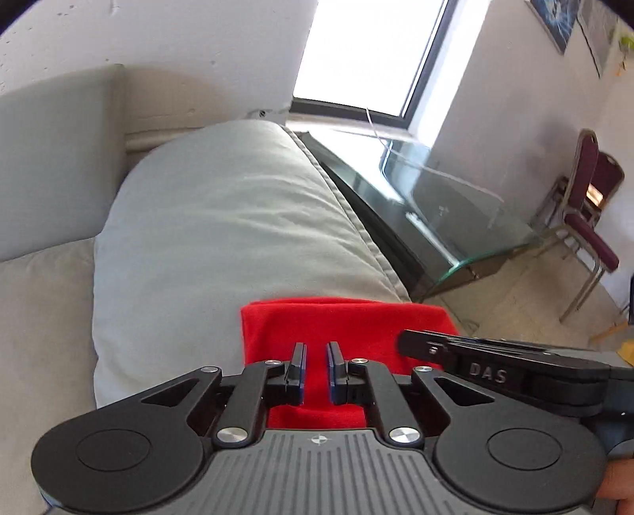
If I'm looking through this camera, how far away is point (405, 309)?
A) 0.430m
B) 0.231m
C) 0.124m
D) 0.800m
B)
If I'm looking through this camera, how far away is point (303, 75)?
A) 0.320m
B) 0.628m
B)
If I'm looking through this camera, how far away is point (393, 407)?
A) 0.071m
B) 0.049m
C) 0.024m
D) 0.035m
A)
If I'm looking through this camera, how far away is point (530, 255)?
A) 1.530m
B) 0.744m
A)
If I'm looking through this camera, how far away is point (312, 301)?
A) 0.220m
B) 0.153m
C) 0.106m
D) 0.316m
A)
